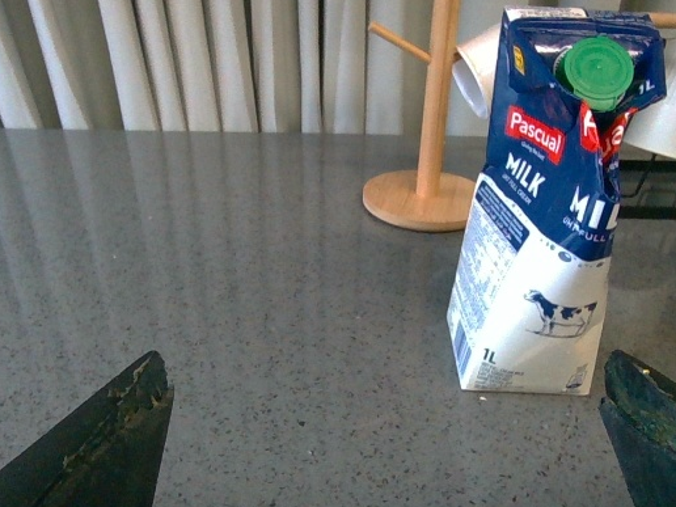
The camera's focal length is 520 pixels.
(1) Looking at this photo, is the point at 37,24 or the point at 207,478 farther from where the picture was taken?
Solution: point at 37,24
(2) Looking at this photo, is the point at 121,229 or the point at 253,155 farther from where the picture was taken?
Solution: point at 253,155
(3) Looking at this photo, is the point at 257,72 or the point at 43,461 farther from where the picture was taken?
Solution: point at 257,72
